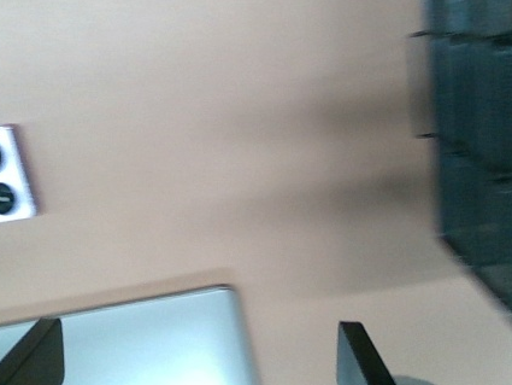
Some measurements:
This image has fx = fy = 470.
- Whether the laptop is to the gripper's right.
(A) Yes
(B) No
- (B) No
- Along the gripper frame's vertical axis, how far is the laptop from where the gripper points?
(A) 0.193 m down
(B) 0.193 m up
- (A) 0.193 m down
- Determine if the end effector, advanced 0.6 m along its pointing direction, would still be short of the laptop.
(A) No
(B) Yes
- (A) No
